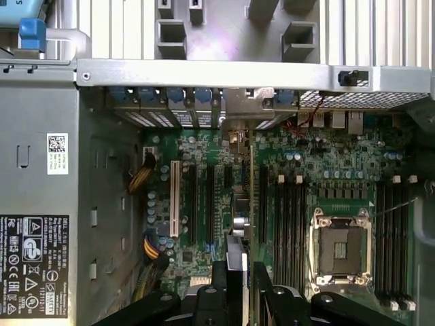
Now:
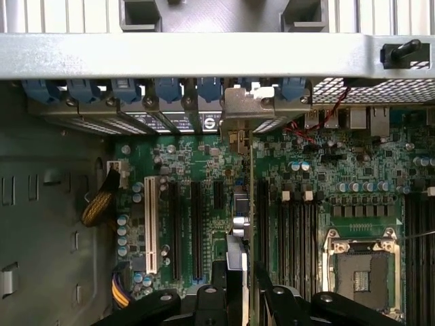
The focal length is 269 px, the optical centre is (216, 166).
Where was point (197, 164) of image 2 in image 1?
[212, 152]
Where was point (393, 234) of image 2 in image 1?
[366, 213]
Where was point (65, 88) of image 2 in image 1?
[131, 91]
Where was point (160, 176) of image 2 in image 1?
[182, 161]
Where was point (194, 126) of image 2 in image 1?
[211, 122]
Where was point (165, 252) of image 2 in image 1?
[185, 221]
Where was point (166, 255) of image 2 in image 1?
[186, 224]
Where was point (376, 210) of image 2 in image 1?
[353, 194]
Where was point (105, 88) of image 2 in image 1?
[158, 92]
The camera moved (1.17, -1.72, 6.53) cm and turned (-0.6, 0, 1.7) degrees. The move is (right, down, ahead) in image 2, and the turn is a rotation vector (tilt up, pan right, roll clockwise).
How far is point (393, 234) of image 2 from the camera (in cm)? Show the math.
In image 1: (366, 213)
Lens distortion: small
With the camera's turn undone = (366, 213) rotated by (0.6, 0, -1.7) degrees = (367, 206)
Shift in y = 206 − 234 = -28 px
Pixels from centre = 206 − 166 = 40 px
Depth = (focal length × move down − pixels from centre × move ahead) / shift = (269 × (-1.72) − 40 × 6.53) / (-28) = (-462.68 − 261.2) / (-28) = -723.88 / (-28) = 25.9 cm
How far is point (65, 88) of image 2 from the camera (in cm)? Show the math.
In image 1: (131, 91)
Lens distortion: small
With the camera's turn undone = (131, 91) rotated by (0.6, 0, -1.7) degrees = (129, 91)
Shift in x = 129 − 65 = 64 px
Pixels from centre = 129 − 216 = -87 px
Depth = (focal length × move right − pixels from centre × move ahead) / shift = (269 × 1.17 − (-87) × 6.53) / 64 = (314.73 − (-568.11)) / 64 = 882.84 / 64 = 13.8 cm
